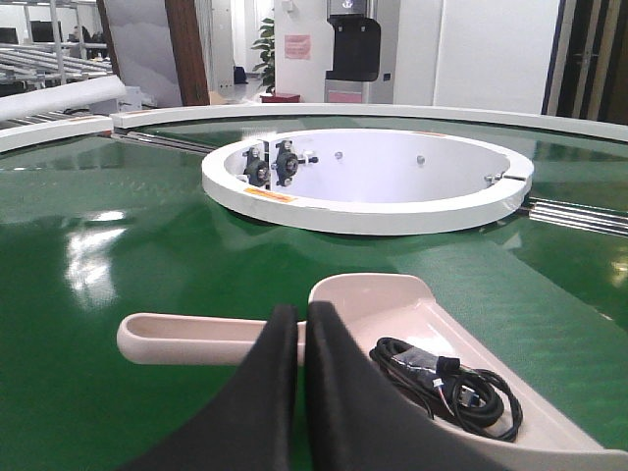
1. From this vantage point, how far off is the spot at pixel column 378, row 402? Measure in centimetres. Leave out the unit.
7.9
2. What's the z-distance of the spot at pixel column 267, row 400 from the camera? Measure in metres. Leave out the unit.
0.081
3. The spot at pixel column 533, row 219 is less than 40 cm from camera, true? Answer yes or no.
no
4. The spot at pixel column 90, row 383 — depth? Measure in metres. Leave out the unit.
0.364
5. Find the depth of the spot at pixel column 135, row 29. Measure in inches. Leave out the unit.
77.5
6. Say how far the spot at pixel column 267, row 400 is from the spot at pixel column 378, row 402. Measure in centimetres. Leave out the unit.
1.8
